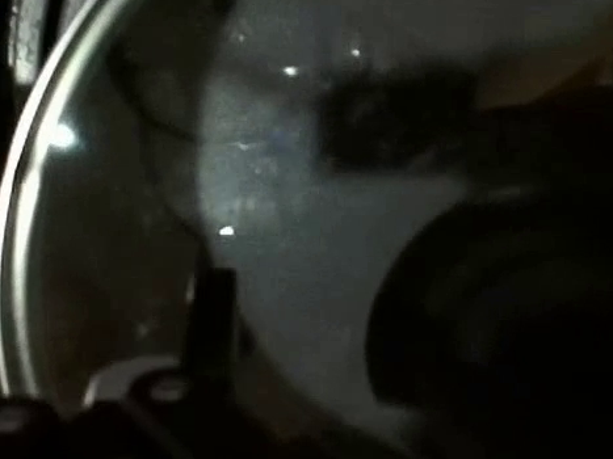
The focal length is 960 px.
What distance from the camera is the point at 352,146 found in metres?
0.179

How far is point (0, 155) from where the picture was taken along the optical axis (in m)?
0.271

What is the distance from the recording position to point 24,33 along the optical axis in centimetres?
25.8

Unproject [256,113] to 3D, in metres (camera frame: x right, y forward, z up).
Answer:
(-0.009, 0.180, 0.022)

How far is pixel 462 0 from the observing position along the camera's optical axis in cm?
17.5

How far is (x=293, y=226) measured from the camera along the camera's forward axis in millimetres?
180

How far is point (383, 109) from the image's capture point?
7.06 inches

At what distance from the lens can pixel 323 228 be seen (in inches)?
7.06

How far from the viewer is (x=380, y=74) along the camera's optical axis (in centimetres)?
17.9

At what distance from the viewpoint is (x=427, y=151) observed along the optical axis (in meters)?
0.179
